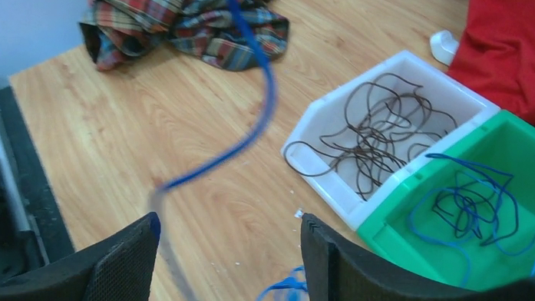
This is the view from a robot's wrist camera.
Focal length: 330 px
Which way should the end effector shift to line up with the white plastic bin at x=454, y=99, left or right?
right
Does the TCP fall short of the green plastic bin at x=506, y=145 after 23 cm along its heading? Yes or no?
no
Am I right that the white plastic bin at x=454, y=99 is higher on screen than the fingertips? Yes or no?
yes
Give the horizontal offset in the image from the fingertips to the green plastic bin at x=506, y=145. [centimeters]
right 26.3 cm
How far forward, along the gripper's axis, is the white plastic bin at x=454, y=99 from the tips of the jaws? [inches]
8.1 in
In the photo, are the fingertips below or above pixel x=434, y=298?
above
